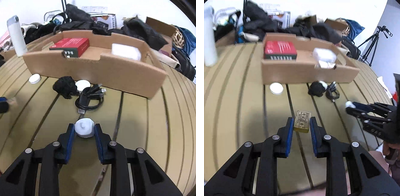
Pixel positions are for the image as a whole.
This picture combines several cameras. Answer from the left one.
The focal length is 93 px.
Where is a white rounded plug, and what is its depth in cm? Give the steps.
Pixel: (84, 127)
Endpoints: (84, 138), (84, 118)
Span in pixels = 138 − 118 = 20 px
Physical span ≈ 2.7 cm
Distance from the camera = focal length × physical span ÷ span in pixels = 93 × 2.7 ÷ 20 = 12.6 cm
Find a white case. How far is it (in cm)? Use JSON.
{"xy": [126, 52], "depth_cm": 20.7}
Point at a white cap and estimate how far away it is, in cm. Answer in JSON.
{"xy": [35, 78], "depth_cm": 20.1}
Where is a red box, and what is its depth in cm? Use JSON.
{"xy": [72, 45], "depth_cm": 23.9}
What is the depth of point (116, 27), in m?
0.581
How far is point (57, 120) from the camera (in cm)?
14.7
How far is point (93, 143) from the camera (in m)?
0.124
